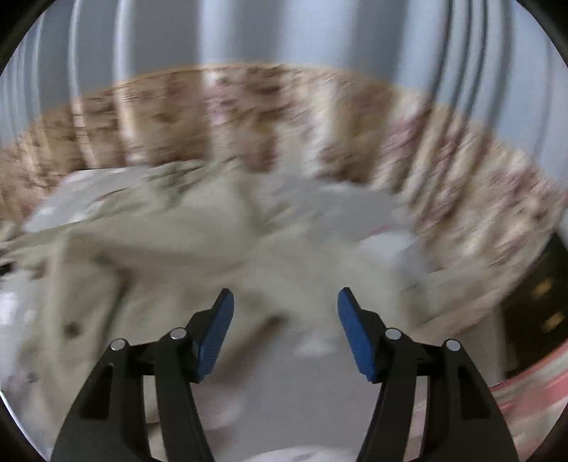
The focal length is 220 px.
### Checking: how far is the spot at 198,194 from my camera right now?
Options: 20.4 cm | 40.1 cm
40.1 cm

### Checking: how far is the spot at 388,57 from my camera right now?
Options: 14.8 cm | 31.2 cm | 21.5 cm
31.2 cm

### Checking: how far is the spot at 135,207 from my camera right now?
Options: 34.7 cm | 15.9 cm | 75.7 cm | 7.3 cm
34.7 cm

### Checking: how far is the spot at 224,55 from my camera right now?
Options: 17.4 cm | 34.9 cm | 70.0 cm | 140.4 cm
34.9 cm

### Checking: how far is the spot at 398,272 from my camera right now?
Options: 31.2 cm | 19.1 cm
31.2 cm

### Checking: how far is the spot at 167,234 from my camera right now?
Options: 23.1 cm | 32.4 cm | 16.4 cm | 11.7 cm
32.4 cm

